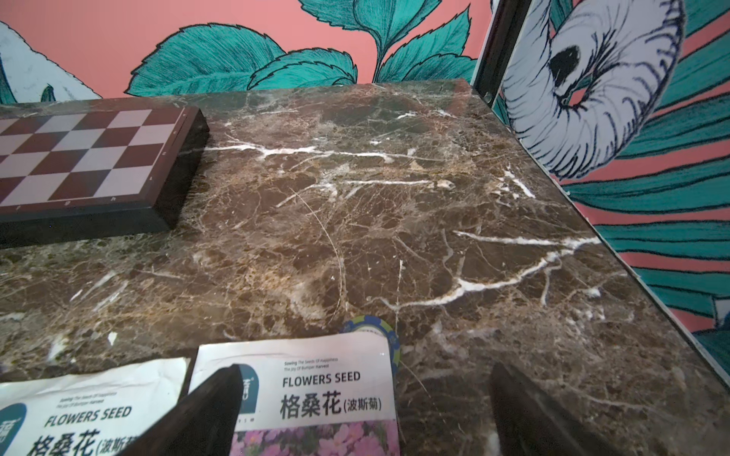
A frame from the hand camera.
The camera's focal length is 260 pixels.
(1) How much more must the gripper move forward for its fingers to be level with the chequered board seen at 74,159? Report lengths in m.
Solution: 0.157 meters
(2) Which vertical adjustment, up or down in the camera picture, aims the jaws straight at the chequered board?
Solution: up
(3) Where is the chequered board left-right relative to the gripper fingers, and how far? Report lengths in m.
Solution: left by 0.247 meters
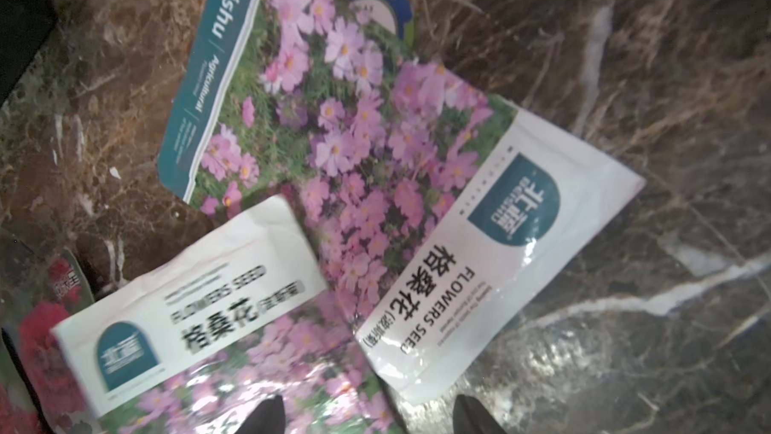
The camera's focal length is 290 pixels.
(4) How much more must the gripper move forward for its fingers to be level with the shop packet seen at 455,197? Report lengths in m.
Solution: 0.043 meters
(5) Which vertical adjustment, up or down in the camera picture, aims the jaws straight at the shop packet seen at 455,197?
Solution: up
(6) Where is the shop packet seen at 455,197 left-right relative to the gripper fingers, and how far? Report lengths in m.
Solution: right by 0.033 meters
